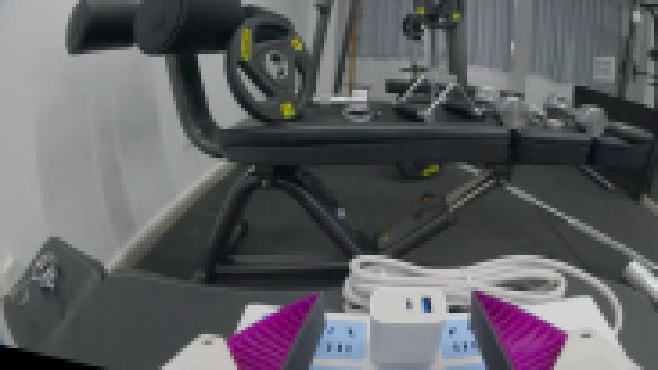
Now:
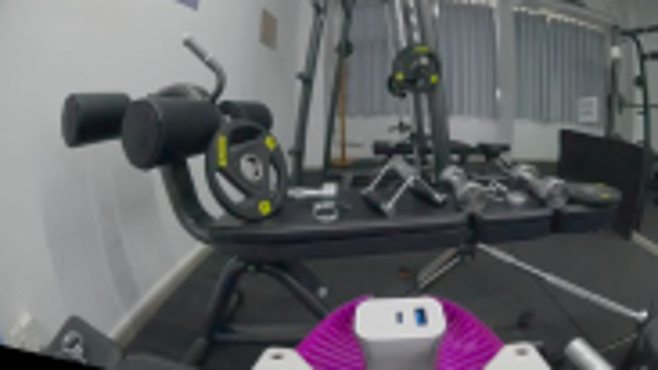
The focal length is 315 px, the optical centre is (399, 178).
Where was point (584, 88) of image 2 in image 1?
[598, 51]
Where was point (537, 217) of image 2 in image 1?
[577, 141]
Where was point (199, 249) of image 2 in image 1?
[203, 179]
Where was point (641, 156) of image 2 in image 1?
[657, 121]
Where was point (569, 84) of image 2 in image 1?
[584, 46]
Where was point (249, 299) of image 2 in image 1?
[254, 231]
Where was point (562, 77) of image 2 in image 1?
[577, 38]
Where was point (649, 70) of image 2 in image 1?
out of view
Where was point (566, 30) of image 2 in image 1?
out of view
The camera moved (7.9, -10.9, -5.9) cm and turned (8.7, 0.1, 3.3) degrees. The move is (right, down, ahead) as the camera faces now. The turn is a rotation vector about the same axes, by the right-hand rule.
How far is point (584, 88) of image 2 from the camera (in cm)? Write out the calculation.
In image 1: (598, 51)
Lens distortion: too large to triangulate
Estimated depth: about 440.9 cm
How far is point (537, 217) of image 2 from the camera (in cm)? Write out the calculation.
In image 1: (577, 141)
Lens distortion: too large to triangulate
Estimated depth: about 74.5 cm
